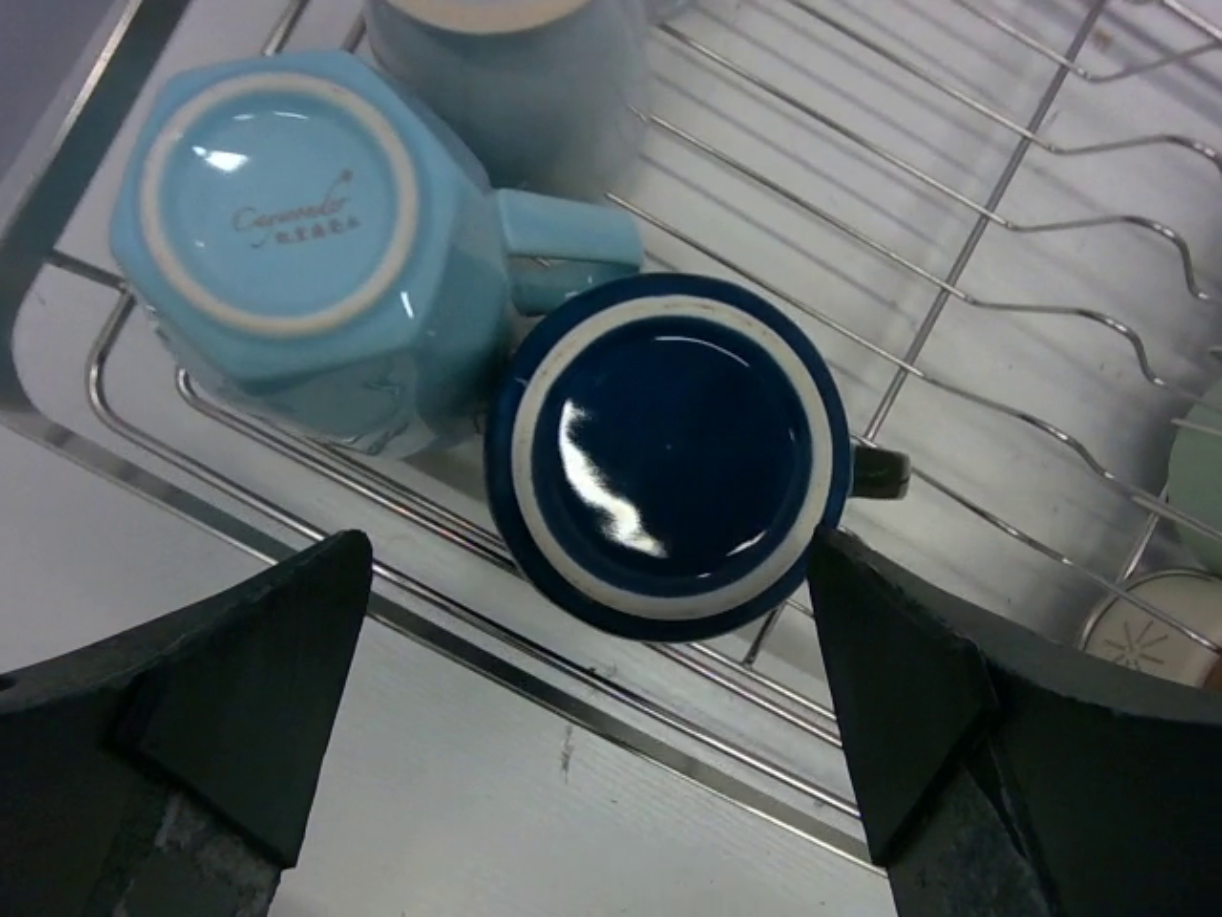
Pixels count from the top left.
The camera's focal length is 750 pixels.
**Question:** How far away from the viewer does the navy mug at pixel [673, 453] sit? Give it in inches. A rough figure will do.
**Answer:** 6

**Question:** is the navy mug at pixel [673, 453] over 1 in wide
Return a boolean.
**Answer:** True

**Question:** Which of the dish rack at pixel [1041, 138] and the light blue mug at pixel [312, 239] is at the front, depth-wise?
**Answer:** light blue mug

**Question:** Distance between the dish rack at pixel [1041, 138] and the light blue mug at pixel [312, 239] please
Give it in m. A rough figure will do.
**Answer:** 0.28

